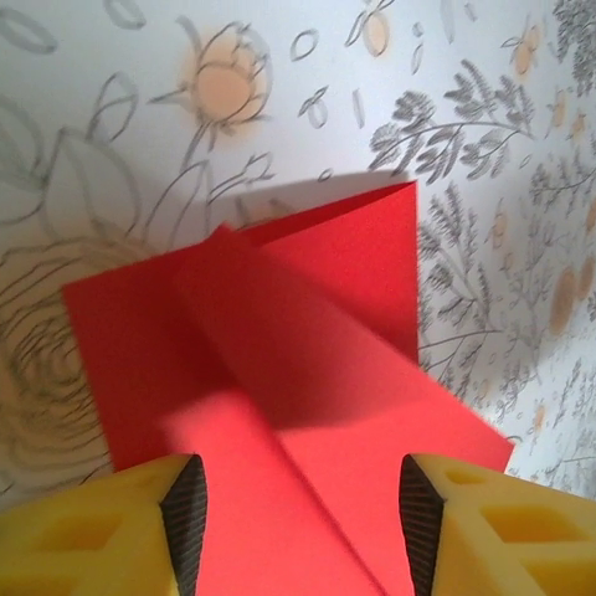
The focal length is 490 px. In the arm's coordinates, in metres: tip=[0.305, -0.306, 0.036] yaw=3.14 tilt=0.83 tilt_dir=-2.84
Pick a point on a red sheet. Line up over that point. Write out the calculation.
Red sheet: at (289, 337)
Going straight down, the gripper lands at: (248, 446)
Error right in the image ≈ 0.008 m
Error up in the image ≈ 0.024 m
Image right, in the arm's axes = (cos(yaw), sin(yaw)) = (cos(3.14), sin(3.14)) = (-1.000, 0.002)
Image up, in the arm's axes = (-sin(yaw), cos(yaw)) = (-0.002, -1.000)
Move = error right × image right + error up × image up = 0.008 × (-1.000, 0.002) + 0.024 × (-0.002, -1.000) = (-0.008, -0.024) m
Target = tip + move = (0.305, -0.306) + (-0.008, -0.024) = (0.297, -0.330) m
Distance to move = √((-0.008)² + (-0.024)²) = 0.025 m
Lined up before moving (within 0.02 m)? 0.025 ≥ 0.02, so no
